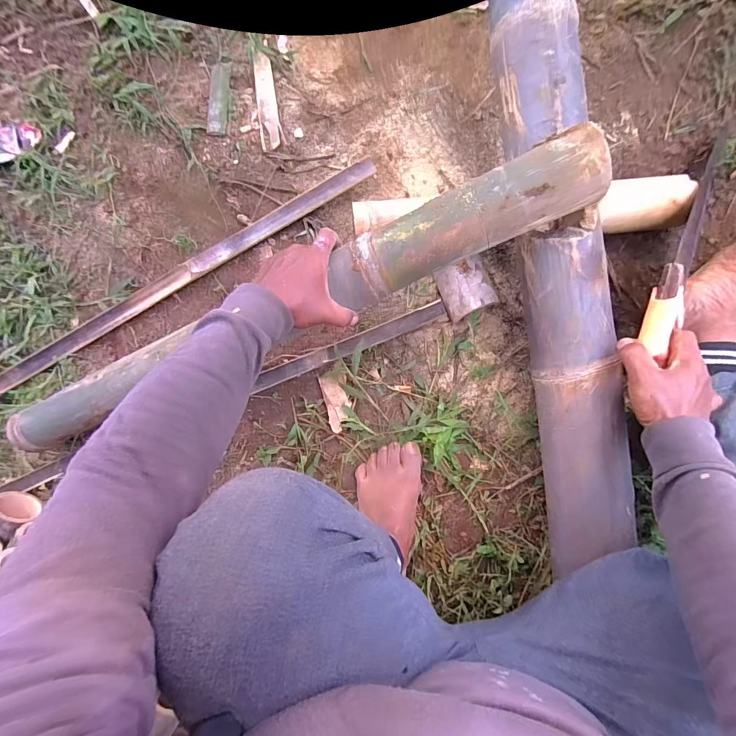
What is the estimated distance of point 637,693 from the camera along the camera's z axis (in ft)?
1.084

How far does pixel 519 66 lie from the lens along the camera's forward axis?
0.443 meters

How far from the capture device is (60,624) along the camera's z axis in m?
0.172

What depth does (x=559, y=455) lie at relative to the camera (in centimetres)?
46.0

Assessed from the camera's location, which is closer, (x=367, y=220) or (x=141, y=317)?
(x=367, y=220)

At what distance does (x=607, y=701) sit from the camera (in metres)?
0.334

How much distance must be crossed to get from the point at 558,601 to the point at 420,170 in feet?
2.185

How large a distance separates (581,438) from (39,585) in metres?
0.493

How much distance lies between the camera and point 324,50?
0.705 m

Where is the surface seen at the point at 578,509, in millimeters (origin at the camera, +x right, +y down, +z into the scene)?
(255, 172, 448)

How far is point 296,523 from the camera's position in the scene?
9.04 inches

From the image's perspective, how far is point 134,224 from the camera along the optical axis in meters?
0.710

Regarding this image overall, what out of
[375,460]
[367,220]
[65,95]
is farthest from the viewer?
[65,95]

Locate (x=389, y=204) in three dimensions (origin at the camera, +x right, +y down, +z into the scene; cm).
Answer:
(3.0, -22.8, 51.9)

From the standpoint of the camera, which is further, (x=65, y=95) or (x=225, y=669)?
(x=65, y=95)

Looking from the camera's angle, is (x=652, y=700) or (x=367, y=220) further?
(x=367, y=220)

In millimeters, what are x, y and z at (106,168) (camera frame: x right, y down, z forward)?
(-515, -394, 729)

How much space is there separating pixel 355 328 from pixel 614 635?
1.630 feet

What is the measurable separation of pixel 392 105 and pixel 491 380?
0.527 metres

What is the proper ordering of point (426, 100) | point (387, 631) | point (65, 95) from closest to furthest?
point (387, 631), point (426, 100), point (65, 95)

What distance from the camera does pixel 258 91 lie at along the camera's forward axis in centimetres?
70.8

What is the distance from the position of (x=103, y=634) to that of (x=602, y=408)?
1.584 feet

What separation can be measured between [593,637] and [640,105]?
2.554ft
